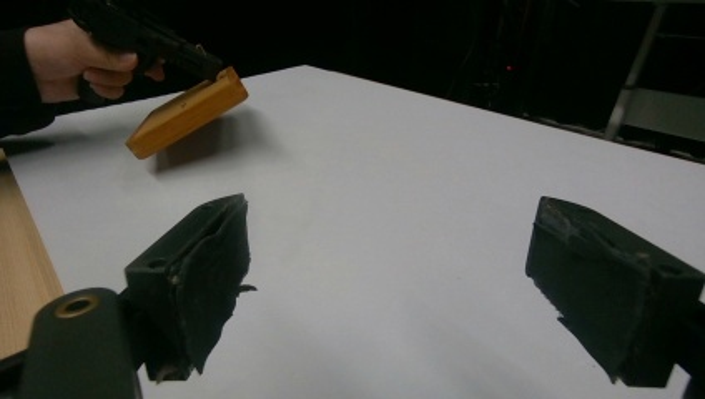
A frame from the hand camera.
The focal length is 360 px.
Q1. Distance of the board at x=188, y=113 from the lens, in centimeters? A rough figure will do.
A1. 34cm.

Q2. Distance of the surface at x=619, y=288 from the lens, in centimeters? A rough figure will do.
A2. 7cm.

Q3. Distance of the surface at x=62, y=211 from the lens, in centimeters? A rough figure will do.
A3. 31cm.

